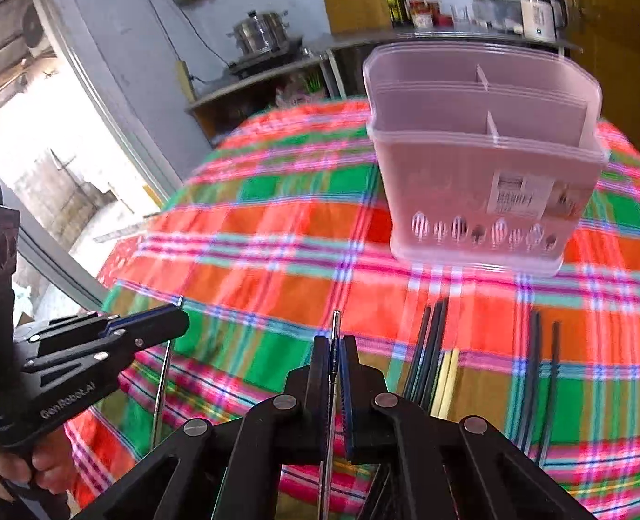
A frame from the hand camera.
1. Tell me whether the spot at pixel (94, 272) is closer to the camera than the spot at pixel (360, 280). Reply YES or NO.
NO
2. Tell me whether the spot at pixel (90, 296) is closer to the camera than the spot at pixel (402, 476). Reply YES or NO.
NO
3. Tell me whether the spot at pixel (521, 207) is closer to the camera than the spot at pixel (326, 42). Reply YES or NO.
YES
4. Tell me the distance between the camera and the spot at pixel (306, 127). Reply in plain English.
Roughly 17.2 inches from the viewpoint.
